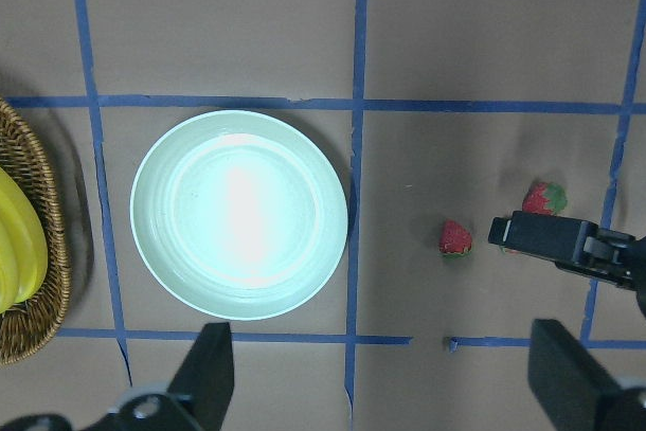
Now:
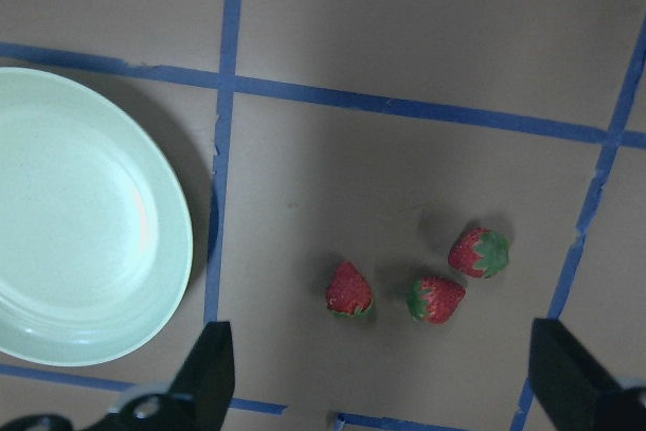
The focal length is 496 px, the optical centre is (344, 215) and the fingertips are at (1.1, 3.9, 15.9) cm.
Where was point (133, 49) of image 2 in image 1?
[293, 90]
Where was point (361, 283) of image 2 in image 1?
[462, 233]
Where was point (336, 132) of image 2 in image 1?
[435, 129]
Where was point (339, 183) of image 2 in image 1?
[440, 164]
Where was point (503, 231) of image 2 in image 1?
[559, 182]
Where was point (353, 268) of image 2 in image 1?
[455, 224]
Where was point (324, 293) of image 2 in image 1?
[435, 245]
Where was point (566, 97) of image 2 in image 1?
[589, 86]
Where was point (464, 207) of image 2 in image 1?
[529, 169]
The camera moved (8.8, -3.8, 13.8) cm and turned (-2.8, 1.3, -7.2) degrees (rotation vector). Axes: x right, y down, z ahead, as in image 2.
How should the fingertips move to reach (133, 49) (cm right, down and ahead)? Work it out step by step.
In image 1: (293, 90)
Lens distortion: small
With the camera's turn undone = (293, 90) rotated by (2.8, -1.3, 7.2) degrees = (299, 57)
Shift in x = 299 - 133 = 166 px
Pixels from centre = 299 - 344 = -45 px
Depth = (focal length · move right - pixels from centre · move ahead) / shift = (496 · 8.8 - (-45) · 13.8) / 166 = (4364.8 - (-621)) / 166 = 4985.8 / 166 = 30.0 cm
Right of the camera = (x - centre x) · depth / focal length = (133 - 344) · 30.0 / 496 = -12.8 cm
Down from the camera = (y - centre y) · depth / focal length = (49 - 215) · 30.0 / 496 = -10.0 cm
Offset = (right, down, depth) - fingertips = (-12.8, -10.0, 30.0) - (1.1, 3.9, 15.9) = (-13.9, -13.9, 14.1) cm
Between the fingers? no
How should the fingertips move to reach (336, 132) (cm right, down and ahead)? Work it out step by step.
In image 1: (435, 129)
Lens distortion: small
With the camera's turn undone = (435, 129) rotated by (2.8, -1.3, 7.2) degrees = (436, 116)
Shift in x = 436 - 336 = 100 px
Pixels from centre = 436 - 344 = 92 px
Depth = (focal length · move right - pixels from centre · move ahead) / shift = (496 · 8.8 - 92 · 13.8) / 100 = (4364.8 - 1269.6) / 100 = 3095.2 / 100 = 31.0 cm
Right of the camera = (x - centre x) · depth / focal length = (336 - 344) · 31.0 / 496 = -0.5 cm
Down from the camera = (y - centre y) · depth / focal length = (132 - 215) · 31.0 / 496 = -5.2 cm
Offset = (right, down, depth) - fingertips = (-0.5, -5.2, 31.0) - (1.1, 3.9, 15.9) = (-1.6, -9.1, 15.1) cm
Between the fingers? no
